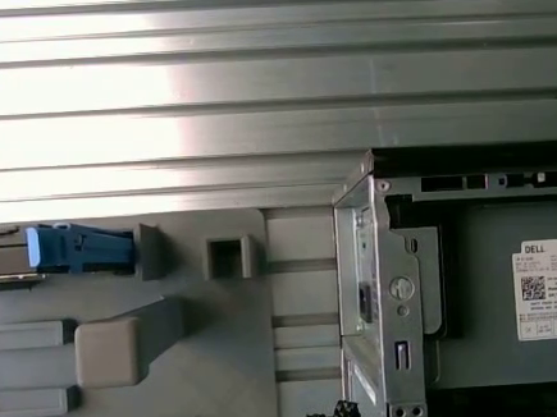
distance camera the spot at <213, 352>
About 14 inches from the camera.
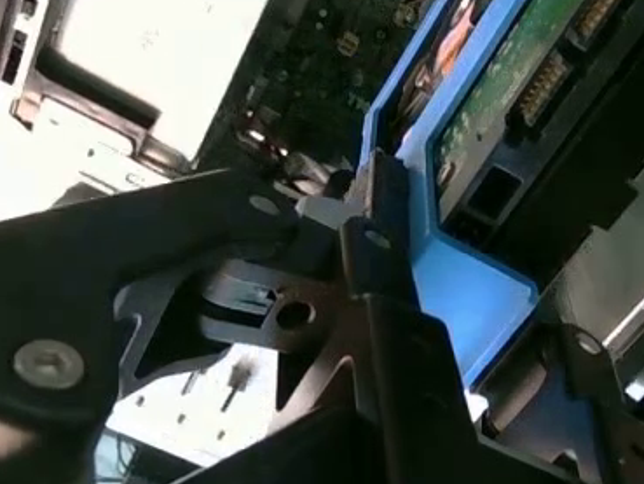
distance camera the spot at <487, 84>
About 6 inches from the camera.
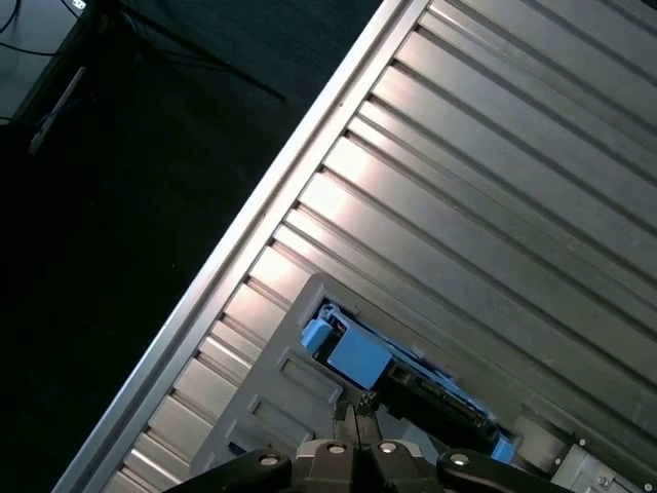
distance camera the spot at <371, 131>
About 14 inches from the camera.
